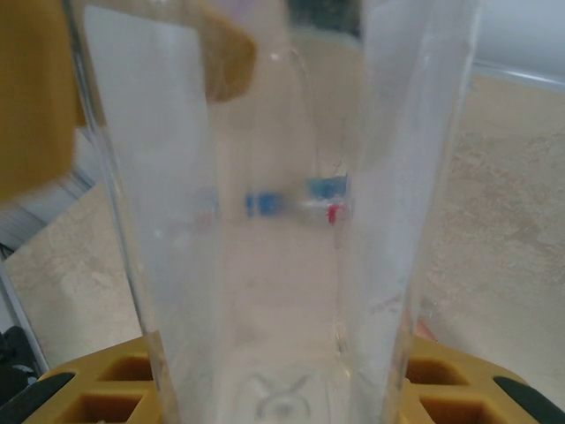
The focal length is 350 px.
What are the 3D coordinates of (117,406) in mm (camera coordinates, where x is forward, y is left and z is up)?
(60, 28, -34)

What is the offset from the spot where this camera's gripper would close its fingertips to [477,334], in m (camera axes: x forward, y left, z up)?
(0.235, -0.187, -0.085)

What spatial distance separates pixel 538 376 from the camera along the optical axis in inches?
11.76

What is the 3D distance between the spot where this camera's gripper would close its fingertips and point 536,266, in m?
0.36

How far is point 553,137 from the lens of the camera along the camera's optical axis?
430mm

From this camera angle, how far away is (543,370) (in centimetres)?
30.0

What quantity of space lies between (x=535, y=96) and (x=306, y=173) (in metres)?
0.37

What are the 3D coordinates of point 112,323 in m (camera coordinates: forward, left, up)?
(0.448, 0.218, -0.147)

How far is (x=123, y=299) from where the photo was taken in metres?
0.47

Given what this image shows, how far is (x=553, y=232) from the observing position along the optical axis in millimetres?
364

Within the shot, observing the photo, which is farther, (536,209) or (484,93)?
(484,93)

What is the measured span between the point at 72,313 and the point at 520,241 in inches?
22.18

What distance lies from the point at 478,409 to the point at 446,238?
36.7 centimetres

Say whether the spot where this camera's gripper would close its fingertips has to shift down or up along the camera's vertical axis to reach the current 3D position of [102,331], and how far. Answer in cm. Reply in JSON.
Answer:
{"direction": "down", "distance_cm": 12.3}

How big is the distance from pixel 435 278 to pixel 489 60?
1.491 feet

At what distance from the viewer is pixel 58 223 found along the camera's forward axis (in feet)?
1.96

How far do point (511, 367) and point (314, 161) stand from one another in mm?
259

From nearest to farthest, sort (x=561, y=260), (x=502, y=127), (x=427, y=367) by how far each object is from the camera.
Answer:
(x=427, y=367) < (x=561, y=260) < (x=502, y=127)

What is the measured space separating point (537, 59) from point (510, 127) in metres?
0.19

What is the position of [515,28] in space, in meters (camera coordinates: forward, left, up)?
(0.541, -0.368, 0.284)

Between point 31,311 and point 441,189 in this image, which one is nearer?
point 441,189

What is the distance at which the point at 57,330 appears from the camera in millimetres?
465

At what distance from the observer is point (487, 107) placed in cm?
48.5

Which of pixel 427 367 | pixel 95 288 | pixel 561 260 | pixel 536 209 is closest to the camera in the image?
pixel 427 367

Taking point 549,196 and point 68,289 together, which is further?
point 68,289

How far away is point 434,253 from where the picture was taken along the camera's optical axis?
0.39 metres

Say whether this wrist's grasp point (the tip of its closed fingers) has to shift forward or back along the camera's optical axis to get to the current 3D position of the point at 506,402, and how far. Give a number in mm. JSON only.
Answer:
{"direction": "back", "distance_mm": 39}
